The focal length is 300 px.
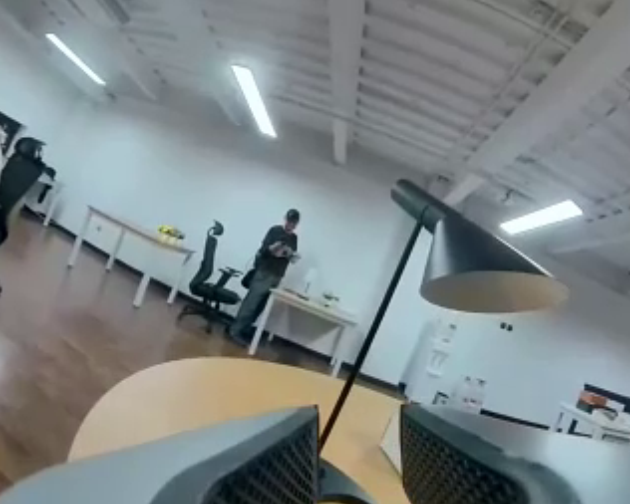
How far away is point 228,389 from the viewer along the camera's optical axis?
60.3 cm

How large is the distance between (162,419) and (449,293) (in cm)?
44.7

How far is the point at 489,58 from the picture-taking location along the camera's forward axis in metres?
1.74

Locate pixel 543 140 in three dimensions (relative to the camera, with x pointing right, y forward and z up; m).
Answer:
(2.032, 2.151, 1.022)

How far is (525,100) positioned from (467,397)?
3.46 meters

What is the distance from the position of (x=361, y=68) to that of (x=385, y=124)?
82.0 cm

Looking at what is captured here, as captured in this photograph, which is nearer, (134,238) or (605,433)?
(605,433)

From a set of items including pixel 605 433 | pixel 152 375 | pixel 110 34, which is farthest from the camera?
pixel 110 34

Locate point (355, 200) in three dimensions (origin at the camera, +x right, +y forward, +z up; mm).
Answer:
(525, 3869, 680)

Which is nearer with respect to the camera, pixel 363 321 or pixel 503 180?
pixel 503 180

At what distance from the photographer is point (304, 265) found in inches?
150.65

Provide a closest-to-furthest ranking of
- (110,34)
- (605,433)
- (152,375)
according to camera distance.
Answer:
(152,375), (605,433), (110,34)

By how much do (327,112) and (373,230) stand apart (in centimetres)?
160.6

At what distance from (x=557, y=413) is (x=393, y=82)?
16.454ft

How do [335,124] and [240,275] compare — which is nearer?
[335,124]

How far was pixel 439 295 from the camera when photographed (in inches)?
11.82

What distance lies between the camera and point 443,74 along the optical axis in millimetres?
2114

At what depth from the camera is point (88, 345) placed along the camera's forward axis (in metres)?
1.75

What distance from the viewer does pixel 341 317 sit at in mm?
3015

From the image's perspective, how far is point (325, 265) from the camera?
3.82 meters

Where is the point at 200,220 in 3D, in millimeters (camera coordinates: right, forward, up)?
(-1517, 3929, 413)

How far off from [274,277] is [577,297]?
430.5 centimetres

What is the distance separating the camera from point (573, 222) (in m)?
3.00
